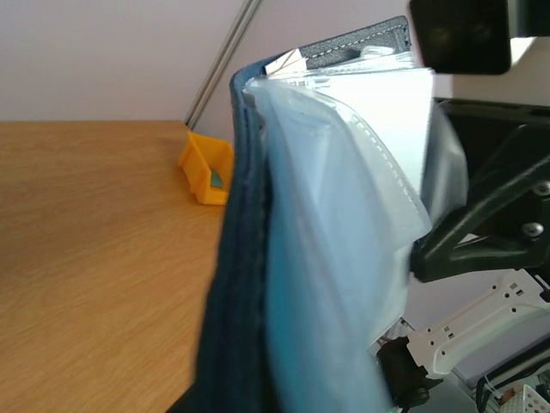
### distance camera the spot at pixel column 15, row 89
57.3 cm.

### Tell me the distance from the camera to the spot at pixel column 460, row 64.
15.6 cm.

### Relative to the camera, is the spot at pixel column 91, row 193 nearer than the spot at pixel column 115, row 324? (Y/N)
N.

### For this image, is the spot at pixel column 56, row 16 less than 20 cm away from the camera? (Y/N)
N.

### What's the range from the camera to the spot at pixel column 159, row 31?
70.4 cm.

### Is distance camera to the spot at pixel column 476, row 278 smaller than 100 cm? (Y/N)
Y.

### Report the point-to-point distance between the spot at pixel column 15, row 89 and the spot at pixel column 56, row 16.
14.5 cm.

